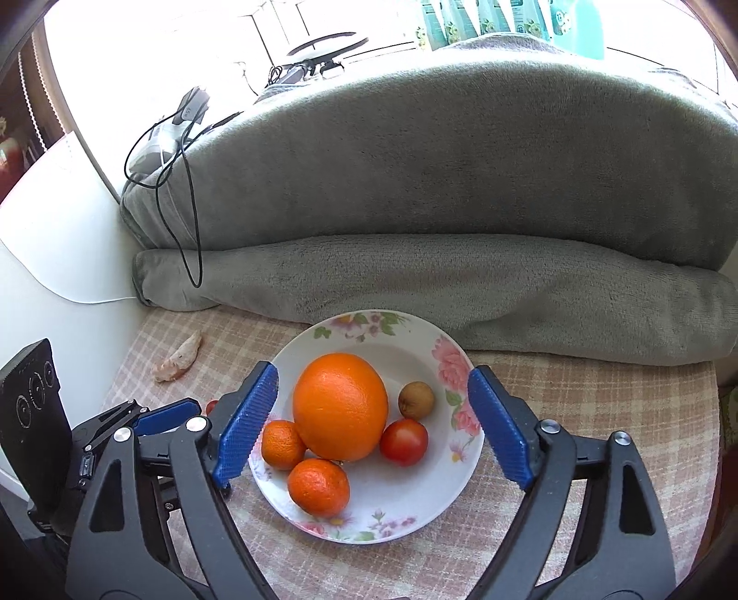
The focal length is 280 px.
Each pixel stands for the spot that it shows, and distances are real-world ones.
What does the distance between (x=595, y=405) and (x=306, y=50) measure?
950mm

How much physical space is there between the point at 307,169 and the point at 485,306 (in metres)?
0.171

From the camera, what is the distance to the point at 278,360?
233 mm

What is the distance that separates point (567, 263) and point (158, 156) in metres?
0.494

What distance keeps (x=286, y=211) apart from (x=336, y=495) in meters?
0.234

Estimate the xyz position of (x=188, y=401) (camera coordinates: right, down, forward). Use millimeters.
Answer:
(-136, 83, 170)

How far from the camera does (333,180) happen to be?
8.18 inches

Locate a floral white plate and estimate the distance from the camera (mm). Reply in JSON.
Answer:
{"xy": [406, 498], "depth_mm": 144}

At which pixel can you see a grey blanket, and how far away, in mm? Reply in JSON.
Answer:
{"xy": [461, 207], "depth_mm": 189}

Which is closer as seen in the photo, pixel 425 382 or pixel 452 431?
pixel 452 431

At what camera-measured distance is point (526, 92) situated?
0.359 feet

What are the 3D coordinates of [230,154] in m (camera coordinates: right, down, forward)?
(-0.126, -0.123, 0.213)

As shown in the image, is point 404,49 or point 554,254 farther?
point 404,49

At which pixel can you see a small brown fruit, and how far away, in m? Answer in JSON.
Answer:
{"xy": [416, 400], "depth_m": 0.183}

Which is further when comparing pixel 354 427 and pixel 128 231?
pixel 128 231

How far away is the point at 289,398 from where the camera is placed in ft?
0.723

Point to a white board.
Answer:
[55,240]

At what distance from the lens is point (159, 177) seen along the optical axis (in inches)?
10.10

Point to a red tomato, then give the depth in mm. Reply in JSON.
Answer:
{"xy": [403, 441], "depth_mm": 161}

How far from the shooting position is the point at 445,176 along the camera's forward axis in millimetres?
174

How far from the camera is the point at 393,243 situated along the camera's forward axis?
220mm

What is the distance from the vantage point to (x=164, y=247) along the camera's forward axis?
40.6 cm
